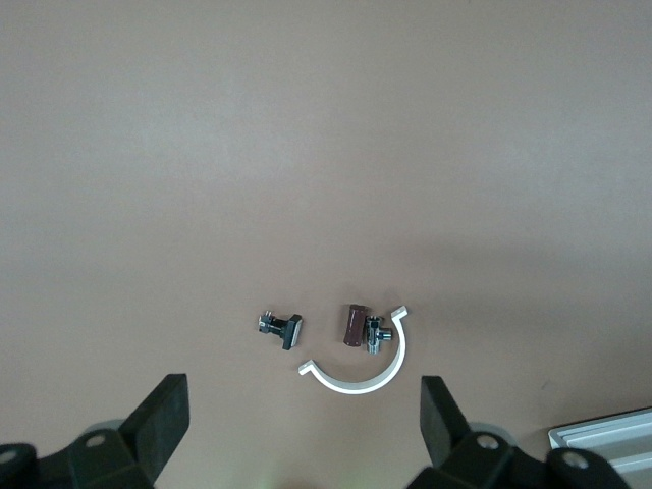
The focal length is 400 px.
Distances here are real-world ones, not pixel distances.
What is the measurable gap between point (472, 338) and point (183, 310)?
18.49 inches

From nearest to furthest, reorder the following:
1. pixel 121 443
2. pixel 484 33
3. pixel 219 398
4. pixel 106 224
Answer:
1. pixel 121 443
2. pixel 484 33
3. pixel 106 224
4. pixel 219 398

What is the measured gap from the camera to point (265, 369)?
25.72 inches

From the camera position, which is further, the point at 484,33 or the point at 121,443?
the point at 484,33

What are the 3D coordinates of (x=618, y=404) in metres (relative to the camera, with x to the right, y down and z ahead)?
(0.481, 0.259, 0.649)

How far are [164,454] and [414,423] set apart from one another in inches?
24.12

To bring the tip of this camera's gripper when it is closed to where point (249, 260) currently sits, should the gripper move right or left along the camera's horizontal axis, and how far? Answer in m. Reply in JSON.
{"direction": "left", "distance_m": 0.116}

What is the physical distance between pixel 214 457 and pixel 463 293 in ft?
1.67

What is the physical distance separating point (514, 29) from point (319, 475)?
0.77 metres

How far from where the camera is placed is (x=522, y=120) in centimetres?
58.1

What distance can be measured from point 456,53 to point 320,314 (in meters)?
0.44

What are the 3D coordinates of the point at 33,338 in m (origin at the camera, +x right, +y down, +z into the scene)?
(-0.495, 0.150, 0.654)

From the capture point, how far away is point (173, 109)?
1.938 feet

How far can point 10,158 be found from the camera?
60.8cm

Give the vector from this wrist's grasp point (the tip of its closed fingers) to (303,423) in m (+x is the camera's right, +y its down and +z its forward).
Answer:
(-0.034, 0.233, 0.502)

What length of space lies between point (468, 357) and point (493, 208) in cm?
24.3

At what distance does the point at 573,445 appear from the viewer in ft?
2.07

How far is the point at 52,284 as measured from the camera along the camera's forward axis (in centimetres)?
63.9

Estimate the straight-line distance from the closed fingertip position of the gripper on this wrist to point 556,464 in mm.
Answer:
95

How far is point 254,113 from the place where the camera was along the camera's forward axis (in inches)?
23.19

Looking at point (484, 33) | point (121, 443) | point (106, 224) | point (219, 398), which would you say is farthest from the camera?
point (219, 398)

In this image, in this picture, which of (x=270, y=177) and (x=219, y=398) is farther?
(x=219, y=398)

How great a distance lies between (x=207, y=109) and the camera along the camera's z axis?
1.934 ft

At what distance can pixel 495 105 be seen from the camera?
579mm

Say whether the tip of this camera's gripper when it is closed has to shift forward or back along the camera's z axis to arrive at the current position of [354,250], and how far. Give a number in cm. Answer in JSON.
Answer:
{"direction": "forward", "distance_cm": 45.4}

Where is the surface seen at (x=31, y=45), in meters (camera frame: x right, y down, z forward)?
(-0.441, -0.301, 0.581)
